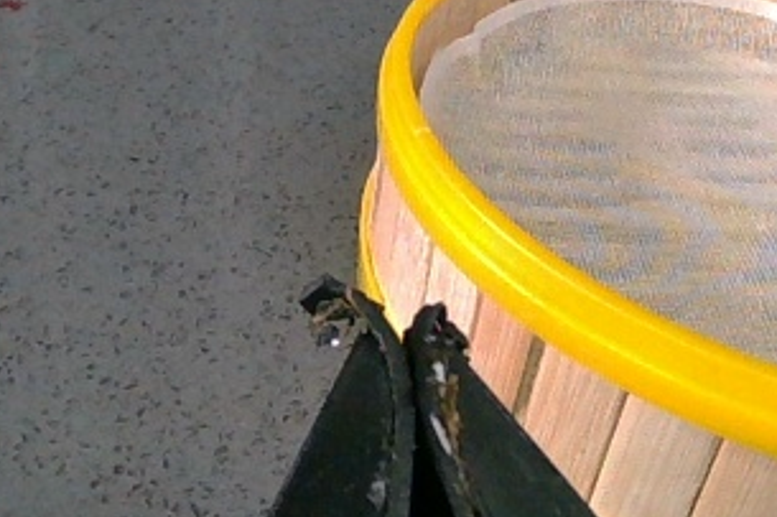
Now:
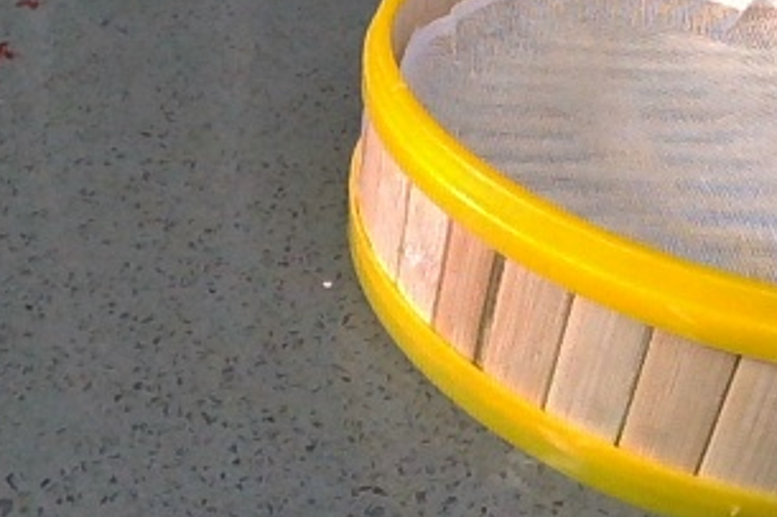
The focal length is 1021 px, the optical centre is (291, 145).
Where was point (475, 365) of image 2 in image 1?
hidden
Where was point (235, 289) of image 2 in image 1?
[230, 347]
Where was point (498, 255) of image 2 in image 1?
[536, 340]
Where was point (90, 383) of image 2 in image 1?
[62, 465]
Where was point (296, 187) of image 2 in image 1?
[300, 223]
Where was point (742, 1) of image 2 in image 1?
out of view
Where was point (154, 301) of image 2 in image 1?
[138, 363]
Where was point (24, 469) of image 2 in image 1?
out of view
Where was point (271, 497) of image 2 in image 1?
out of view
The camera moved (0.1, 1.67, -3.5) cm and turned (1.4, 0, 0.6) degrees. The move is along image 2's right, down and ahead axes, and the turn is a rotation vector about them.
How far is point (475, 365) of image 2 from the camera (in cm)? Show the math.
Same point in image 1: hidden, so can't triangulate
Depth ~ 24.7 cm
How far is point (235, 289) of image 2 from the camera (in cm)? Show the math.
Same point in image 1: (230, 347)
Lens distortion: small
Corrected for the turn = (230, 347) rotated by (-1.4, 0, -0.6) degrees = (232, 374)
Shift in y = 374 - 289 = 85 px
Pixels from centre = 374 - 145 = 229 px
Depth = (focal length * move down - pixels from centre * move ahead) / shift = (1021 * 1.67 - 229 * (-3.5)) / 85 = (1705.07 - (-801.5)) / 85 = 2506.57 / 85 = 29.5 cm
